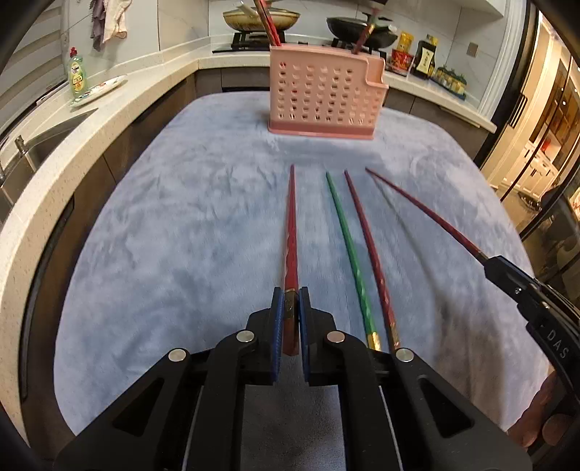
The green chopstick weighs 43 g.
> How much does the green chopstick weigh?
43 g
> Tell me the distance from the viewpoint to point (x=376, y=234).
0.227 m
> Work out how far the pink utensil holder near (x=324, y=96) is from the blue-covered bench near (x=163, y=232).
0.283 m
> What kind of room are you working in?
I'm in a kitchen, with counters, a sink and pans on a stove.
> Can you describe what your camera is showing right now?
A black gripper is over a blue-grey covered table where red and green chopsticks lie in front of a pink holder, with kitchen counters, a sink and pans around it.
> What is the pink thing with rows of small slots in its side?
It is a holder for utensils, with a few sticks standing in it.
